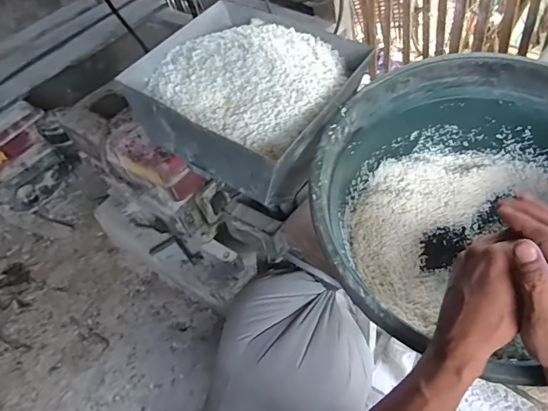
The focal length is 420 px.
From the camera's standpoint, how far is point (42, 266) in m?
1.946

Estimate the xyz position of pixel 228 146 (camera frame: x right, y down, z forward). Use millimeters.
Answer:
(-49, -68, 510)

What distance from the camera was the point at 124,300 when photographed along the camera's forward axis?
68.48 inches

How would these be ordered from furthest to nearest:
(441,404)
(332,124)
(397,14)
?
(397,14)
(332,124)
(441,404)

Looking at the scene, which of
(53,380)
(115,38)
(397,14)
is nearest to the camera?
(397,14)

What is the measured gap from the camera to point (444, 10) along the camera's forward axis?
1137 mm

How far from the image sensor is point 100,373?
157.6 cm

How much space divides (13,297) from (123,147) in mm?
1023

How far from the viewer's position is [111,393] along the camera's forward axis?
1.517 metres

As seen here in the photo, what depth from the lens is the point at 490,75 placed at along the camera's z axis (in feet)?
1.884

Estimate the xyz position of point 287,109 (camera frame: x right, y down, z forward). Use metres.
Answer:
(0.020, -0.116, 0.524)

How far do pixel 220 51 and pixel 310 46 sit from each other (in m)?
0.118

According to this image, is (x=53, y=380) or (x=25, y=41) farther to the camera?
(x=25, y=41)

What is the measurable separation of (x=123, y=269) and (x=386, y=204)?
1437 mm

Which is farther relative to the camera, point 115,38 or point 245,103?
point 115,38

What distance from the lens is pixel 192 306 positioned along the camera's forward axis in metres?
1.661

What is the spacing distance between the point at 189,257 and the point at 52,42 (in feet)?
4.761

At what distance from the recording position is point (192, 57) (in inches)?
23.59

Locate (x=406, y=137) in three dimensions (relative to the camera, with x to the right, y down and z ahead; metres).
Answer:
(0.210, -0.106, 0.641)

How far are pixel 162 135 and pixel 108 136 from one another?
28.53 inches

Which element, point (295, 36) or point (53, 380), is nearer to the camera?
point (295, 36)

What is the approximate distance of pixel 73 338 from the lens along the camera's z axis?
1.695 meters

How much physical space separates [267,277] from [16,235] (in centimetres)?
147.5
